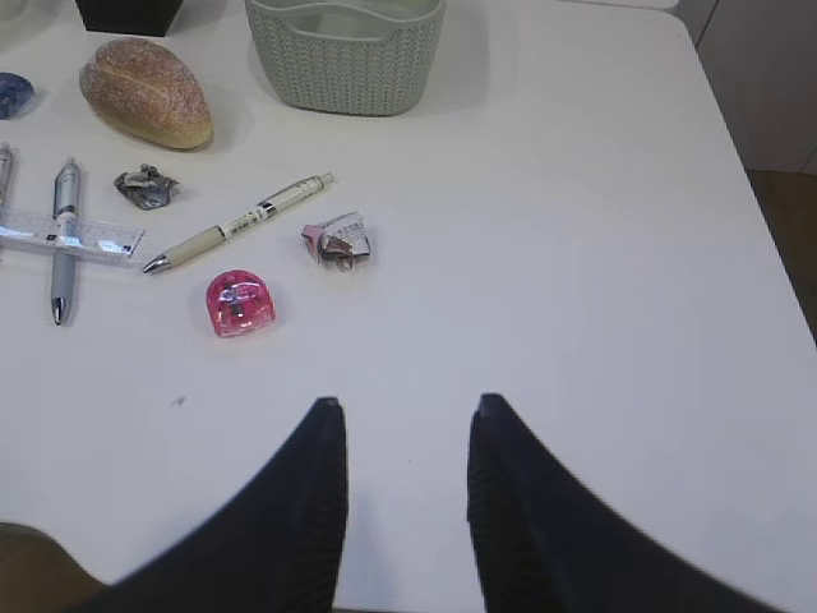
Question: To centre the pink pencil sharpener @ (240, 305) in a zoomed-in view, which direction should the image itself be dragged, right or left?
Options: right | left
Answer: right

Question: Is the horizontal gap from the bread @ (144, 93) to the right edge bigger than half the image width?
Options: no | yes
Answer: yes

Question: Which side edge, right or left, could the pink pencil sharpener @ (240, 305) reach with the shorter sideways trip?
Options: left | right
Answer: left

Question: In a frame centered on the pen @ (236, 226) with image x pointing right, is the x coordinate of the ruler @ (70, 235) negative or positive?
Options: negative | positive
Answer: negative

